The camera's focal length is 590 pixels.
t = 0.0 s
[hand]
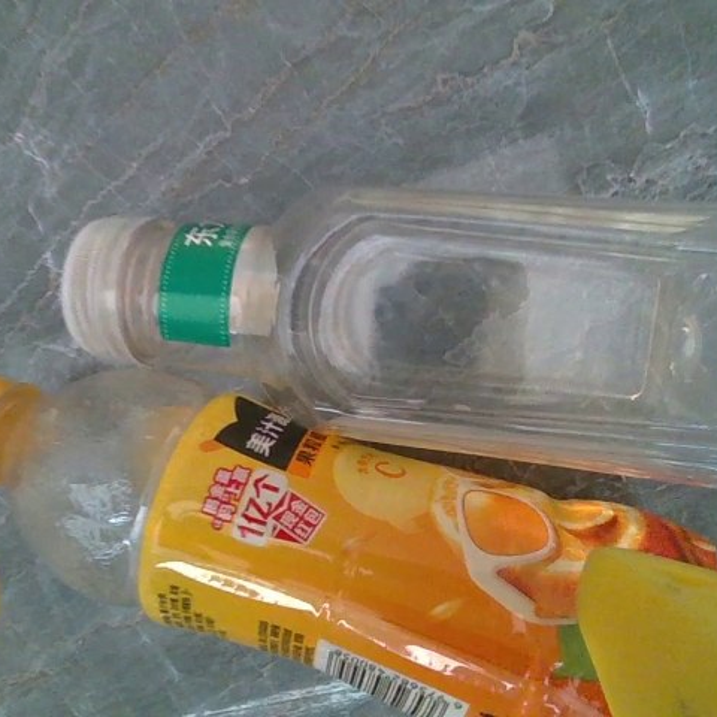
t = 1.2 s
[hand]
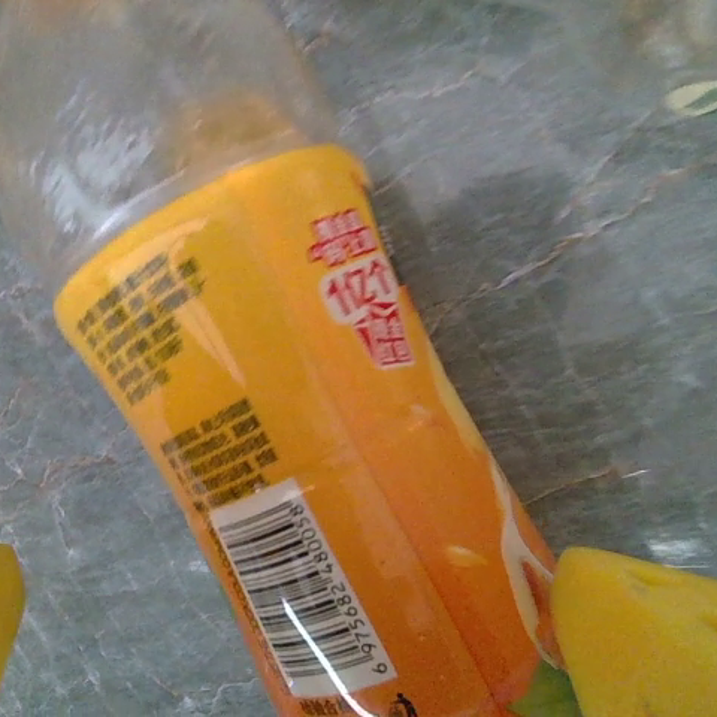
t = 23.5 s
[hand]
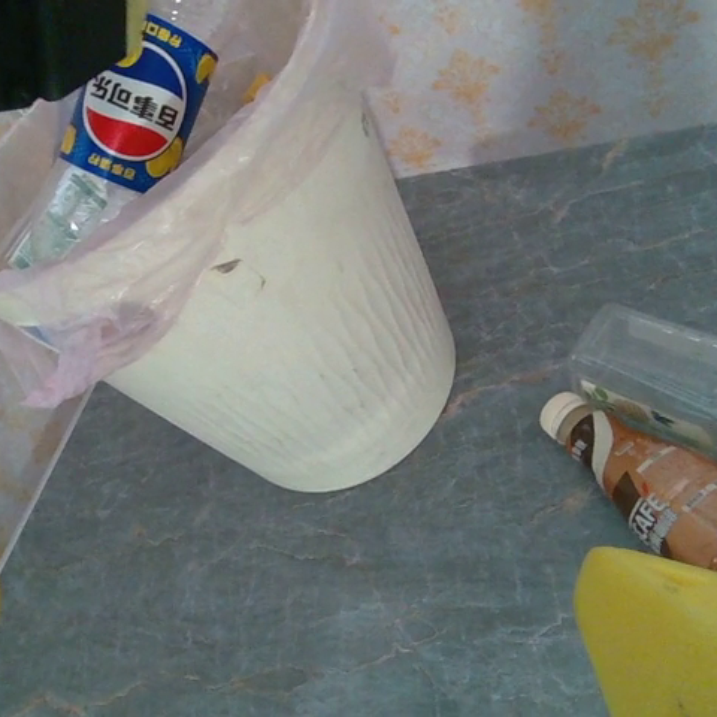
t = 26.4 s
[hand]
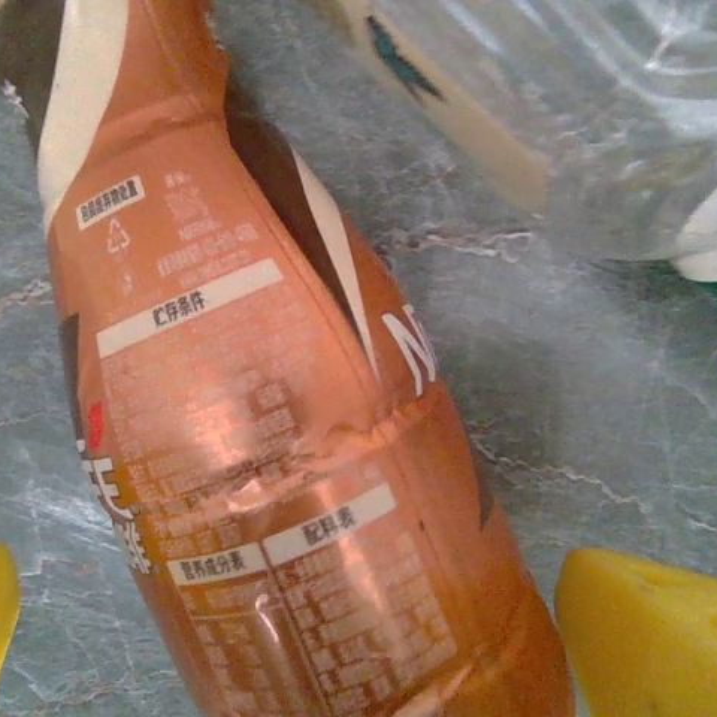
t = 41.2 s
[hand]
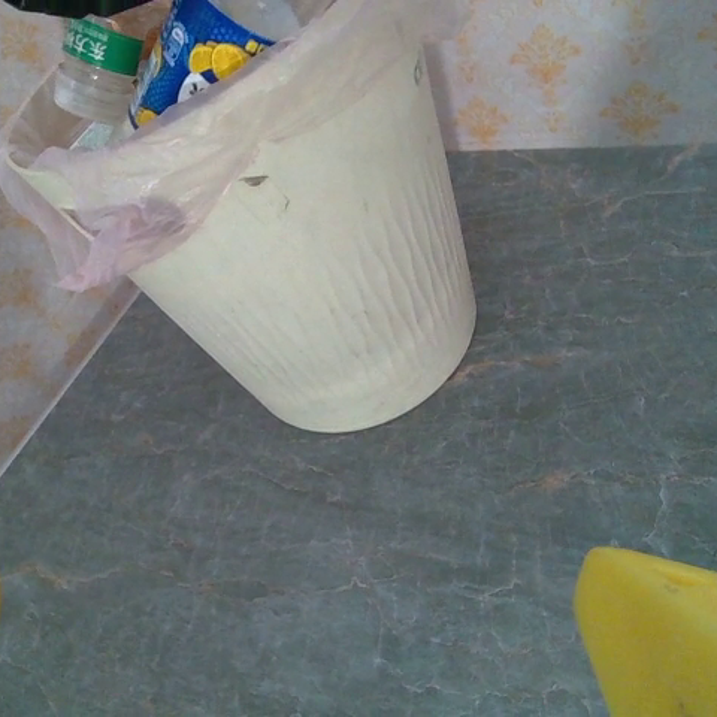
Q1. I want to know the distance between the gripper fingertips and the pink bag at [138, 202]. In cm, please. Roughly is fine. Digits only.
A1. 23

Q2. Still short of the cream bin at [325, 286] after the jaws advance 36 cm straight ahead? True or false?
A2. False.

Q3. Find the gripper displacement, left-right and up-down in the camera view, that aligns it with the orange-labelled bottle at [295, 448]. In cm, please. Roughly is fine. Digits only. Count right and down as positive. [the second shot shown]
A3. 0, -2

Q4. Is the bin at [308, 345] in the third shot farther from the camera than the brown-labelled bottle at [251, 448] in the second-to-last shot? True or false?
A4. True.

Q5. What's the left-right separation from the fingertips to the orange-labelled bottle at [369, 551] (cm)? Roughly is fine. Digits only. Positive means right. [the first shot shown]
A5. 2

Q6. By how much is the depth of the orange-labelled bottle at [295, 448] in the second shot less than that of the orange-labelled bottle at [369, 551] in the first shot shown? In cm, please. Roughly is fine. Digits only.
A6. 3

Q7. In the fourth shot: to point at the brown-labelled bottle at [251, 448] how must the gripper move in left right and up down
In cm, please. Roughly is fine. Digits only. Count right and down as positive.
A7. 0, -3

